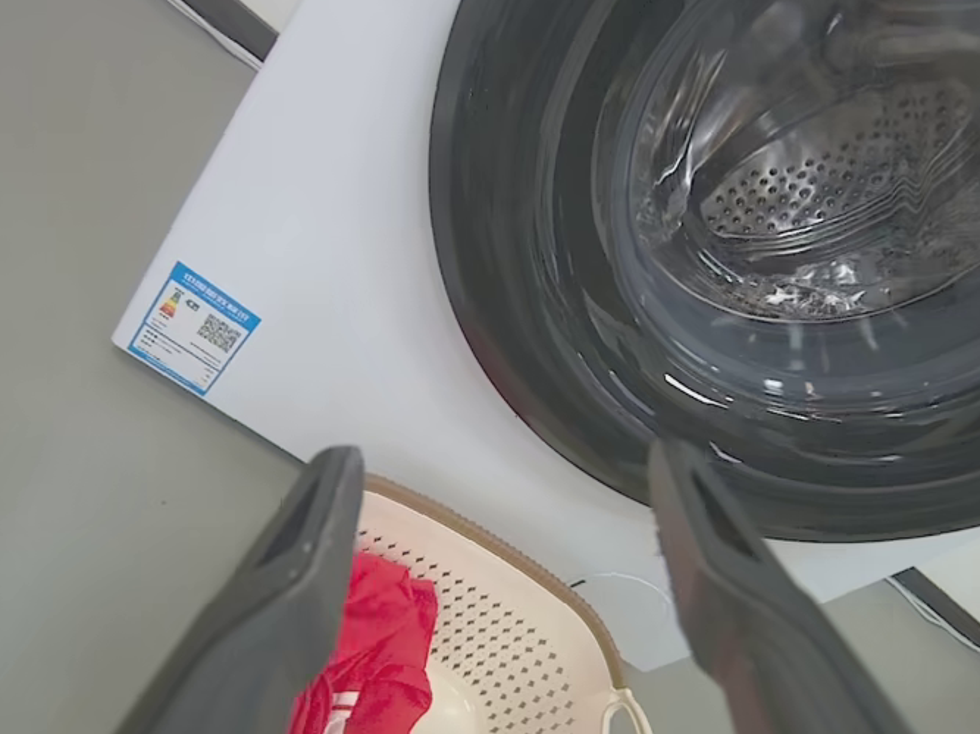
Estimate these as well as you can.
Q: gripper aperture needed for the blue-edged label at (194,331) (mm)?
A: 68 mm
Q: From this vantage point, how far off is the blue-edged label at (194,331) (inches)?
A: 21.5 in
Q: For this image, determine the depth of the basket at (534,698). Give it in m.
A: 0.589 m
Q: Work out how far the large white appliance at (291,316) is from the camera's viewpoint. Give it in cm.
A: 52.2 cm
